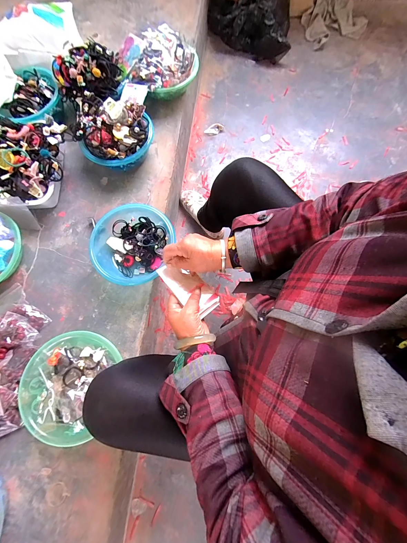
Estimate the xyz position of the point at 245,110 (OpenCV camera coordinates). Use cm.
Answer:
(19.7, -75.4, 105.7)

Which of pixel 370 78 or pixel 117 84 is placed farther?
pixel 370 78

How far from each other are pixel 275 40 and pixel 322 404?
1536 millimetres

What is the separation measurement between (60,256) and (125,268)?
0.204 meters

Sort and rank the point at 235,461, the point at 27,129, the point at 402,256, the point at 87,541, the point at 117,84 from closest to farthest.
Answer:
the point at 402,256 < the point at 235,461 < the point at 87,541 < the point at 27,129 < the point at 117,84

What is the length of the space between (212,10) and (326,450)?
5.547 ft

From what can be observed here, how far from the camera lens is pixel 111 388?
358 mm

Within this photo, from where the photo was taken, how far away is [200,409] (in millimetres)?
317

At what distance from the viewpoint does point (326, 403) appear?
0.572 ft

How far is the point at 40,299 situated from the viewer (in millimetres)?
637

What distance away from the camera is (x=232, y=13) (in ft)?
3.540

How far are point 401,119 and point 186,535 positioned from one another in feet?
5.849

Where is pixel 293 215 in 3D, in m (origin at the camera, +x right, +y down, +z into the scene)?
(0.142, -0.088, 0.355)

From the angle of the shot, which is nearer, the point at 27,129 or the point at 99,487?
the point at 99,487

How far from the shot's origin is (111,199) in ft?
2.371

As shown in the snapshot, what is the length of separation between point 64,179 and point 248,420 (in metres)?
0.848

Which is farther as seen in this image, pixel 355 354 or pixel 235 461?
pixel 235 461

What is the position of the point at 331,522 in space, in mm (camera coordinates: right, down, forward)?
(80, 157, 141)

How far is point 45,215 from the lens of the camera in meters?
0.714

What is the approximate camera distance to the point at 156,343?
0.778 meters

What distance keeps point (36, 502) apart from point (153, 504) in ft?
1.082

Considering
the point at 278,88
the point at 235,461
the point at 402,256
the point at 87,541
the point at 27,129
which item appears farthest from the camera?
the point at 278,88

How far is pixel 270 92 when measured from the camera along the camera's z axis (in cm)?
107.2
